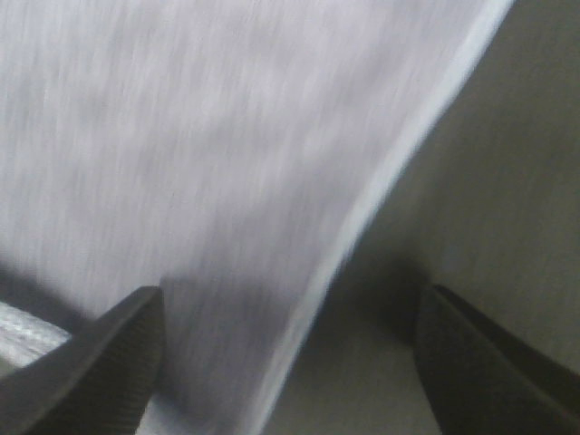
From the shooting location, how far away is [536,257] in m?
0.12

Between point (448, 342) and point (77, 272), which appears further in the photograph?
point (77, 272)

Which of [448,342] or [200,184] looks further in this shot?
[200,184]

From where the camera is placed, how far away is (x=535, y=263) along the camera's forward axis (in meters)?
0.12

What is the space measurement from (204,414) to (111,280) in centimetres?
4.9

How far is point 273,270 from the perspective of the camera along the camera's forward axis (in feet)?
0.42

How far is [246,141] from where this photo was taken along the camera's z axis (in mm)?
125

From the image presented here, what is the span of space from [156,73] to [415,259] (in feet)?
0.29

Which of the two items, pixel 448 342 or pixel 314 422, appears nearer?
pixel 448 342

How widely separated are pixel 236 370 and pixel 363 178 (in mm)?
67

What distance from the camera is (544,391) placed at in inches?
2.78

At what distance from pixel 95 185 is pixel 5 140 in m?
0.03

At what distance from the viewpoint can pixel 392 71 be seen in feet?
0.39

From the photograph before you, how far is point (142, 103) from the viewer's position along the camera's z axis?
0.417ft

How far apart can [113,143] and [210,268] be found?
0.04 meters

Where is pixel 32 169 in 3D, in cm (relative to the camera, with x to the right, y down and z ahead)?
(-7.5, -0.9, 13.2)

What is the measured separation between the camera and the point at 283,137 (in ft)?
0.41

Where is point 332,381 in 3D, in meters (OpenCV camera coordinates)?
(0.012, 0.052, 0.131)

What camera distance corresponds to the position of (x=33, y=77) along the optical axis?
0.424ft

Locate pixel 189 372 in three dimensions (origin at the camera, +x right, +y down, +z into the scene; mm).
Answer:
(-30, 50, 135)

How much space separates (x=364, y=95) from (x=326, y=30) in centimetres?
2.0
